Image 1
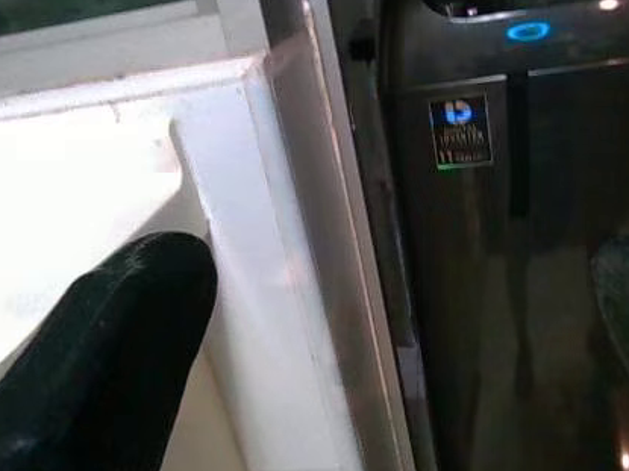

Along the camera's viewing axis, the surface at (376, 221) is 50 cm out.
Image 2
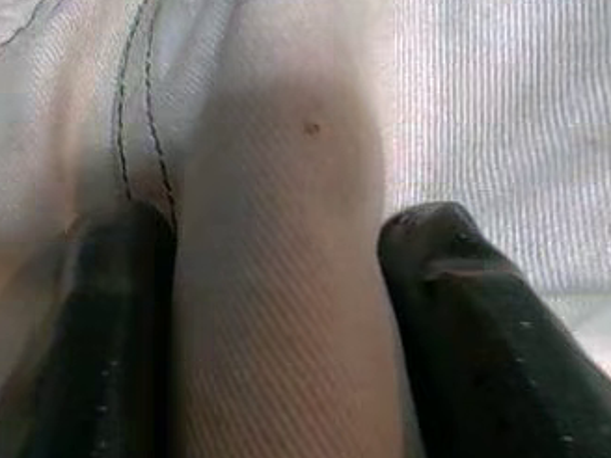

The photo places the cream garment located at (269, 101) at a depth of 8 cm.
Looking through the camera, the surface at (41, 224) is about 10 cm away.
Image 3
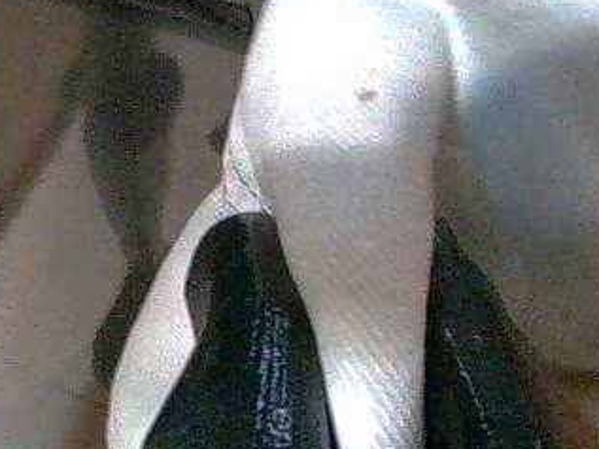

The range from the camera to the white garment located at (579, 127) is 9 cm.
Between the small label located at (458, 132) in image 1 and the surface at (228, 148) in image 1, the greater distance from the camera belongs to the small label located at (458, 132) in image 1.
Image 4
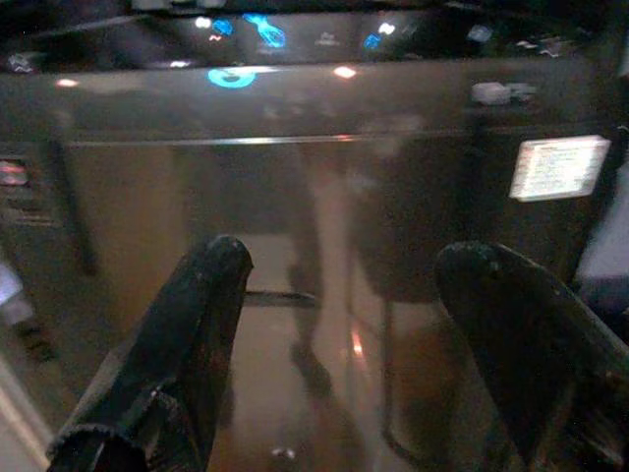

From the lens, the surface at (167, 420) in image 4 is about 6 cm away.
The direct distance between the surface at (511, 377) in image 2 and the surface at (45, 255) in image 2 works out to 6 cm.
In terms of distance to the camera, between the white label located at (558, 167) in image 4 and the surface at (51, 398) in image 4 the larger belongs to the surface at (51, 398) in image 4.
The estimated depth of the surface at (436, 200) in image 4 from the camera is 28 cm.
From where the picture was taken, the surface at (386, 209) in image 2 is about 9 cm away.
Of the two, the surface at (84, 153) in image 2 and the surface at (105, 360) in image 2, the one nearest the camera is the surface at (105, 360) in image 2.
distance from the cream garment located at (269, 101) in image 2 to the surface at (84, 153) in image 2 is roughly 4 cm
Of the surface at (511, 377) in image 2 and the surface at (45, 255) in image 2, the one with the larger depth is the surface at (45, 255) in image 2.
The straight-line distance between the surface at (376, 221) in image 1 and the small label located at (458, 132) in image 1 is 10 cm.
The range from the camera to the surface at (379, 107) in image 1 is 46 cm.
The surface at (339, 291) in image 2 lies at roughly 7 cm from the camera.
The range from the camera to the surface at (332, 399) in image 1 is 41 cm.
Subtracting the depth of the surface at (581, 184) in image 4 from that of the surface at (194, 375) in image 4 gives -23 cm.
